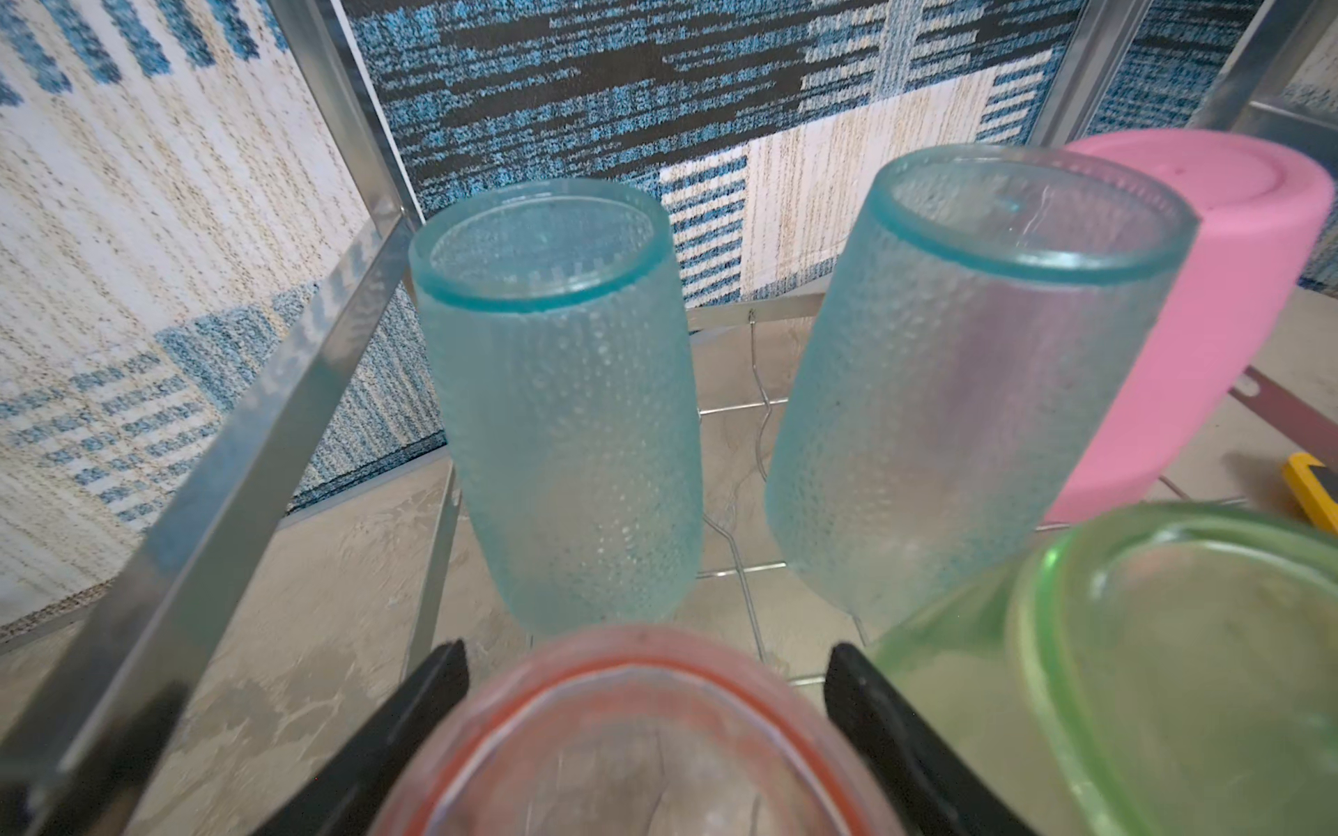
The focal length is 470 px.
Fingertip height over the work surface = 11 cm
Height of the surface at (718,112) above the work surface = 12 cm
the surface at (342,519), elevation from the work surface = 0 cm
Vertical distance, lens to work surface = 21 cm
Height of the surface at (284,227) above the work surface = 13 cm
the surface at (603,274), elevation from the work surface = 16 cm
